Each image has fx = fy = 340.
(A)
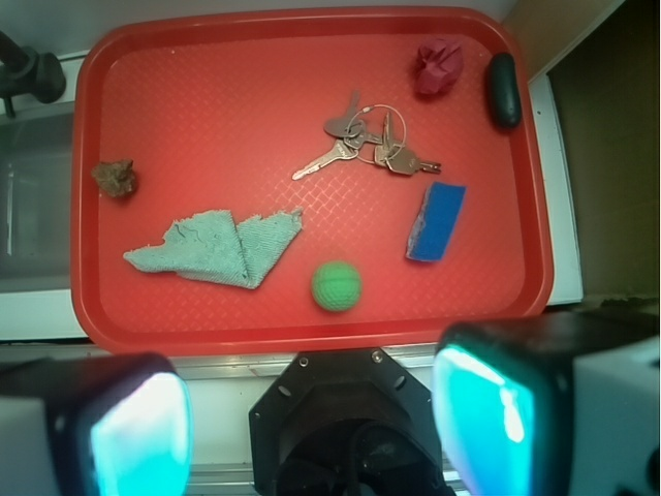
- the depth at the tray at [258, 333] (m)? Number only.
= 0.286
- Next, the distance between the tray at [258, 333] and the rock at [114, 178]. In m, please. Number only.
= 0.174
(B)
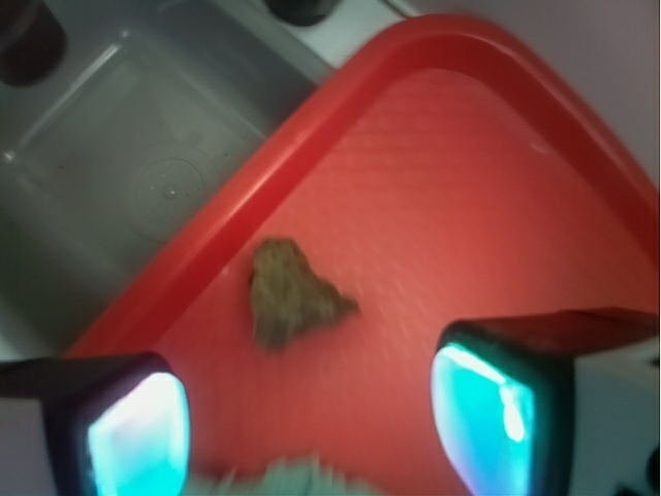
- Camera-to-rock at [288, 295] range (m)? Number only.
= 0.106
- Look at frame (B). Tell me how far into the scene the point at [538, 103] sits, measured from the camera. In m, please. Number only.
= 0.149
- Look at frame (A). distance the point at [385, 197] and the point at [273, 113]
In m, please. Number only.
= 0.127
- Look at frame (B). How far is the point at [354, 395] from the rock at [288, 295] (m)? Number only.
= 0.054
